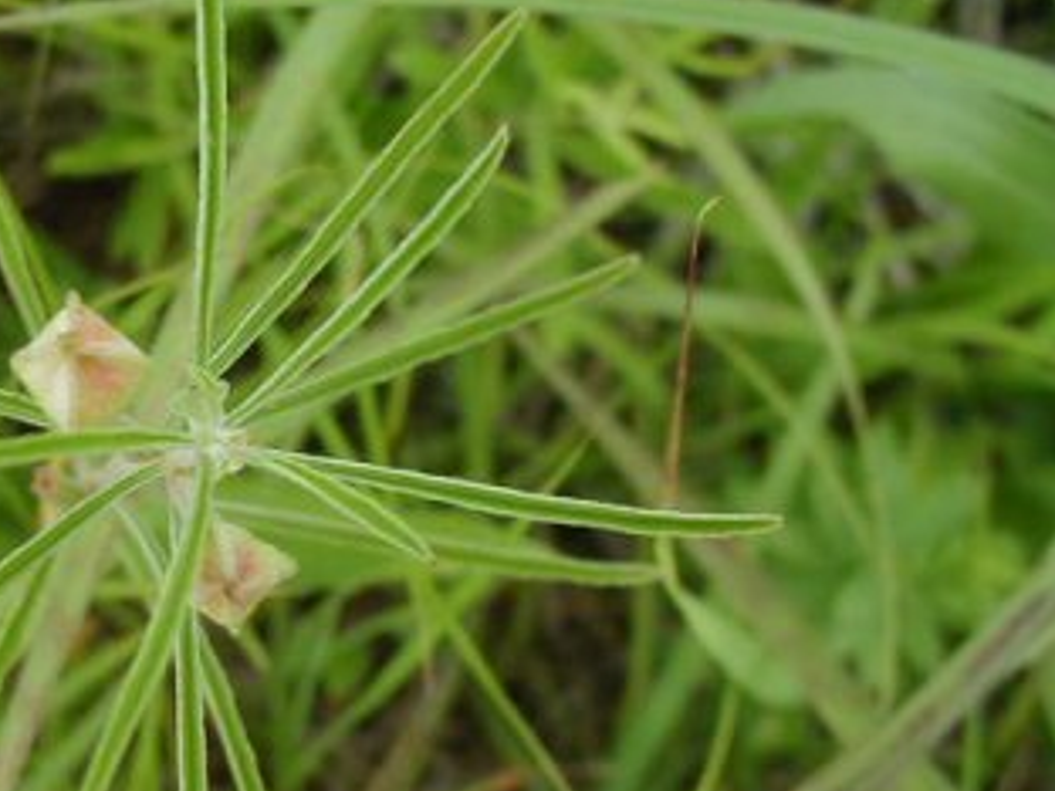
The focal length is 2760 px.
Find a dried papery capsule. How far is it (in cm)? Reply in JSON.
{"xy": [79, 366], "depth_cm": 23.6}
